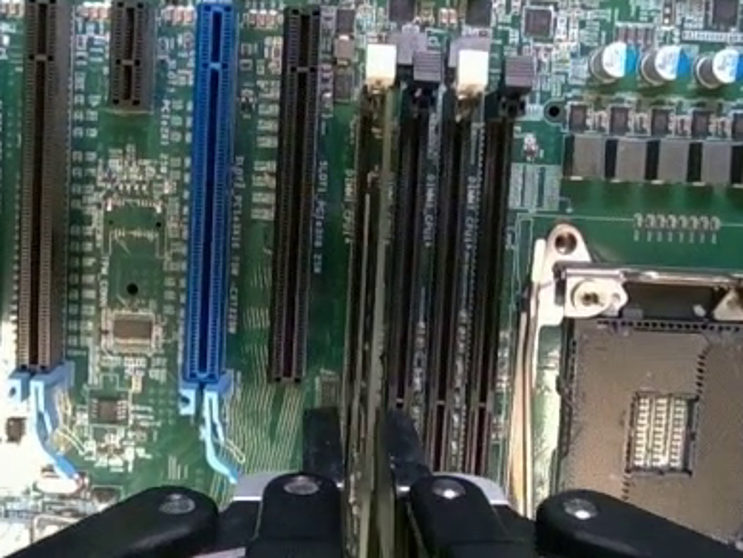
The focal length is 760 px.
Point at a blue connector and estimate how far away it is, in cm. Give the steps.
Position in the image: (207, 192)
Opposite edges: (203, 388), (218, 1)
Apparent size = √((218 - 203)² + (388 - 1)²) = 387 px
Actual size ≈ 9.1 cm
Depth = focal length · actual size / apparent size = 760 · 9.1 / 387 = 17.9 cm
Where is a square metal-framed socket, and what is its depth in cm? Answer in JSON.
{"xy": [673, 405], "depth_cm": 18.8}
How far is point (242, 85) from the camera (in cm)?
18.4
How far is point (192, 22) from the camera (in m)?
0.183
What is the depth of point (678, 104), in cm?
18.4
